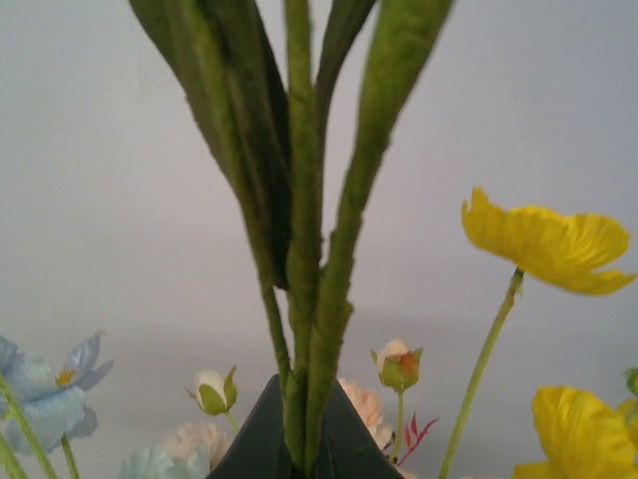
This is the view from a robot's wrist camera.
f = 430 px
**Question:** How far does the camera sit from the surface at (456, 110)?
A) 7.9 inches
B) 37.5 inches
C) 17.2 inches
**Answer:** C

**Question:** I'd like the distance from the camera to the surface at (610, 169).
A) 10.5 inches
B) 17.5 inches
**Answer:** B

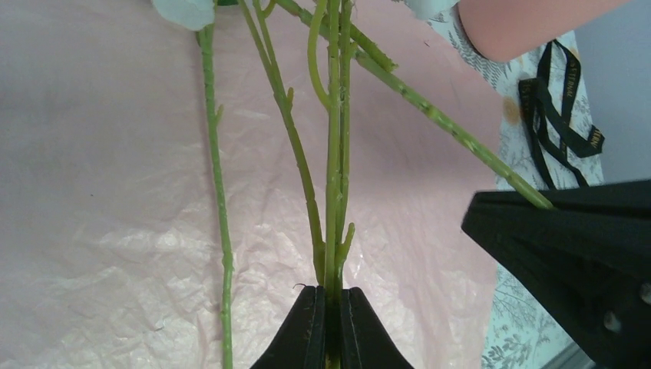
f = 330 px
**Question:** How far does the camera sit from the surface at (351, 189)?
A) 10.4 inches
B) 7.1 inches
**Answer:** A

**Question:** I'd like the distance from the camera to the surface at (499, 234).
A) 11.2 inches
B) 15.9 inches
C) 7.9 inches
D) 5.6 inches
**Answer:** D

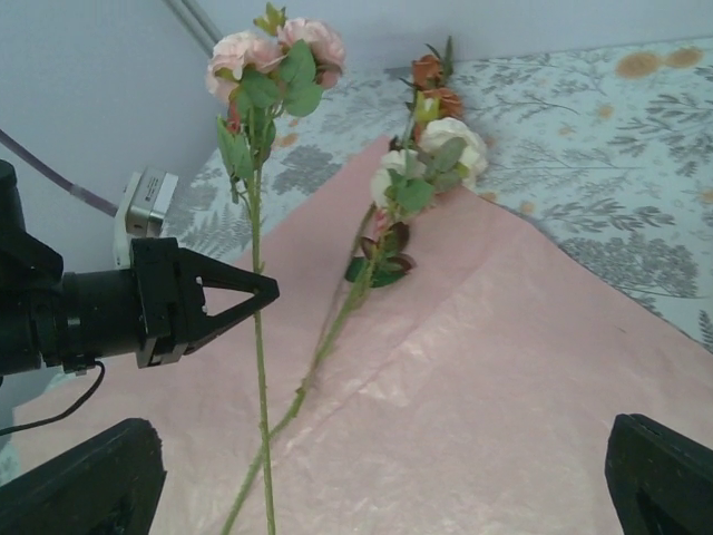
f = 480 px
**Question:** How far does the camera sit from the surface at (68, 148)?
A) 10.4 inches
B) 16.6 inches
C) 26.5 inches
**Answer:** C

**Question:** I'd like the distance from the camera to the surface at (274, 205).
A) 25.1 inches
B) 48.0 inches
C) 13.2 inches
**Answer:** A

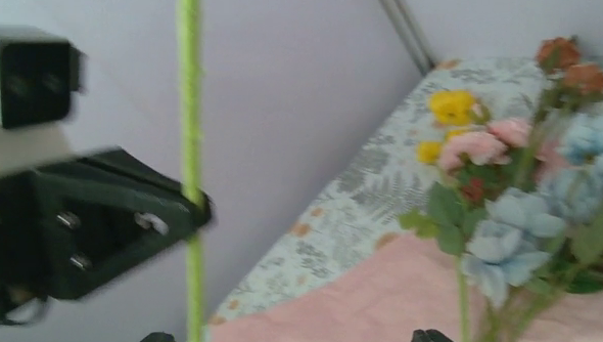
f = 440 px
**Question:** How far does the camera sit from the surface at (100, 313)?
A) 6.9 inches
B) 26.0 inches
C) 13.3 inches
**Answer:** B

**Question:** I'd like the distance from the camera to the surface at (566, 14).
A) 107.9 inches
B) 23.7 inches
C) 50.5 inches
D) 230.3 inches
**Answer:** B

